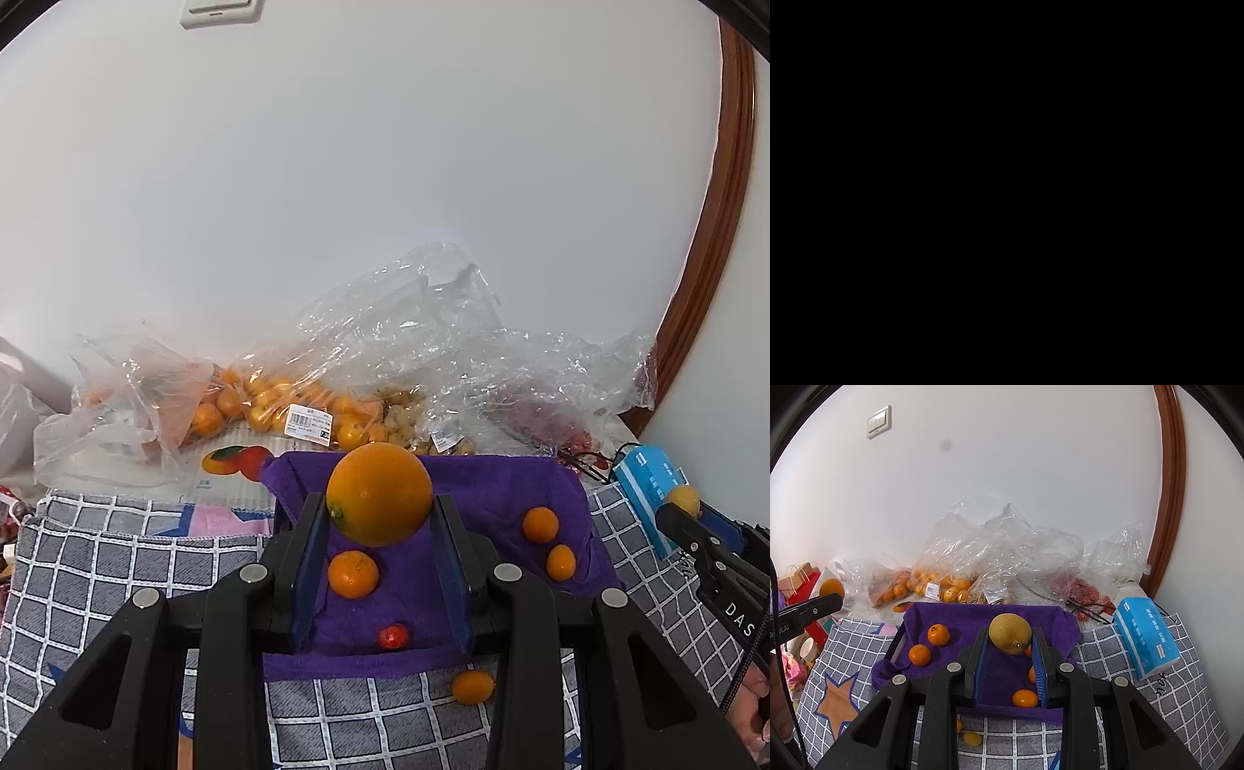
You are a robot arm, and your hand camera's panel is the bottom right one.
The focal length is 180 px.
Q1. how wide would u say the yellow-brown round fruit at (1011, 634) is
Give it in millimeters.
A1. Approximately 27 millimeters.

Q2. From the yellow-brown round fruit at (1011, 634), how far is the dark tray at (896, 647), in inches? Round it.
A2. Approximately 12 inches.

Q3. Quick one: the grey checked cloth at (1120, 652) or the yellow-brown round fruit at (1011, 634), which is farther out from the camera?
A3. The grey checked cloth.

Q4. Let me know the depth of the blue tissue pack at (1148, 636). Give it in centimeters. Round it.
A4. Approximately 24 centimeters.

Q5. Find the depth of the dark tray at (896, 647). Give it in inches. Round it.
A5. Approximately 12 inches.

